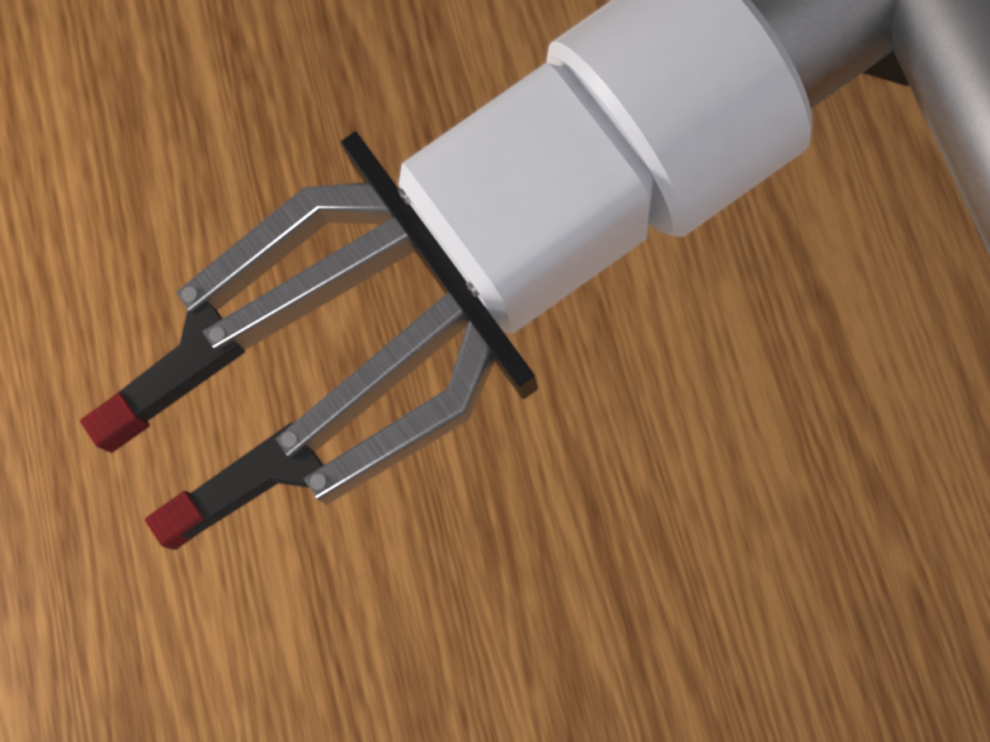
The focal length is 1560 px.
<question>Find the depth of the point at (x=333, y=431).
[a] 22.5 cm
[b] 11.0 cm
[c] 45.9 cm</question>
<answer>c</answer>
<question>how far between the point at (x=314, y=467) and the point at (x=567, y=21)
[a] 23.9 cm
[b] 39.0 cm
[c] 63.6 cm
[d] 14.7 cm</question>
<answer>b</answer>
<question>distance from camera to the point at (x=585, y=49)?
[a] 66.7 cm
[b] 29.3 cm
[c] 100.7 cm
[d] 44.2 cm</question>
<answer>d</answer>
<question>is the point at (x=506, y=96) more distant from the lens than the point at (x=567, y=21)
[a] No
[b] Yes</question>
<answer>a</answer>
<question>Say how far the point at (x=585, y=49) is from the point at (x=333, y=431).
[a] 8.9 cm
[b] 13.3 cm</question>
<answer>b</answer>
